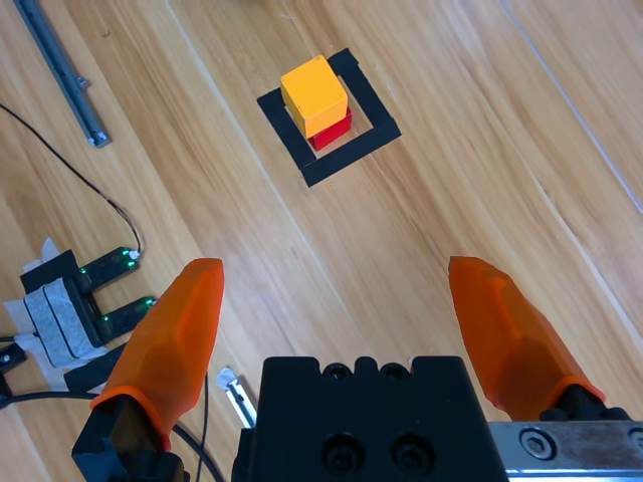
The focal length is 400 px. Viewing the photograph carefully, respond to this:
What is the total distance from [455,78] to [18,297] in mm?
471

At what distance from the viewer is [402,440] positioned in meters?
0.068

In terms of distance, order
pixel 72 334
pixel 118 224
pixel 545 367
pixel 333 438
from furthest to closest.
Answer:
pixel 118 224 → pixel 72 334 → pixel 545 367 → pixel 333 438

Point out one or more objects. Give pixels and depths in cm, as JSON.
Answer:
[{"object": "red cube", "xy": [332, 132], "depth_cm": 35.1}, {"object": "yellow cube", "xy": [313, 92], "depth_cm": 30.0}, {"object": "tape square", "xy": [347, 160], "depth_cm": 37.6}]

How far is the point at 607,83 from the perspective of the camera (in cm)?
37.4

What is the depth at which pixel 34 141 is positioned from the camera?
38.4 centimetres

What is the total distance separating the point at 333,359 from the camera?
1.193 feet

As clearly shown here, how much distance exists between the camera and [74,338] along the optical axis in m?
0.351

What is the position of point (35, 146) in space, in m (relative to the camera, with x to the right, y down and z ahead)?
(-0.282, -0.102, 0.384)

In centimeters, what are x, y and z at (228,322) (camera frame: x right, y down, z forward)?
(-8.7, 6.9, 36.8)

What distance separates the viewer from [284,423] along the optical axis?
0.230 feet

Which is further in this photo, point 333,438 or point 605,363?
point 605,363

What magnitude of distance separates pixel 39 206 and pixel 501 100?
46.0cm

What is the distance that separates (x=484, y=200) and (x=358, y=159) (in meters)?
0.126

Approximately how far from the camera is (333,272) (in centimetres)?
36.9

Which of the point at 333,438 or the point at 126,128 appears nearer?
the point at 333,438

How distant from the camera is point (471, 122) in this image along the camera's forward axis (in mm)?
375

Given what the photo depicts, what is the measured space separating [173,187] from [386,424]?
35.7 cm
